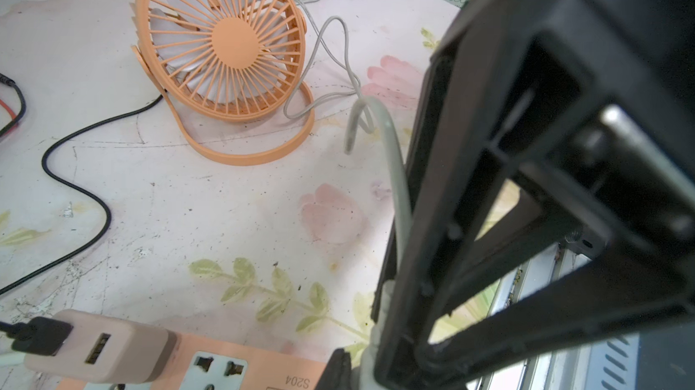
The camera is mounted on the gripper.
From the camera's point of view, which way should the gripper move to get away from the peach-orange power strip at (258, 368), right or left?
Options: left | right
right

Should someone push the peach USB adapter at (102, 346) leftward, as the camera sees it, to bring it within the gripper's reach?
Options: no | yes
no

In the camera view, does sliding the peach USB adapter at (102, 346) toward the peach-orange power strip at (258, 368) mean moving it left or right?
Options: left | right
right

